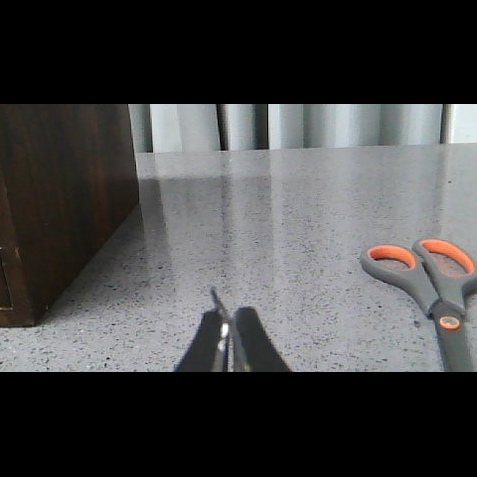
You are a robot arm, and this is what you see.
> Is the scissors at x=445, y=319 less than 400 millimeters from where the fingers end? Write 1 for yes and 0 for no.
1
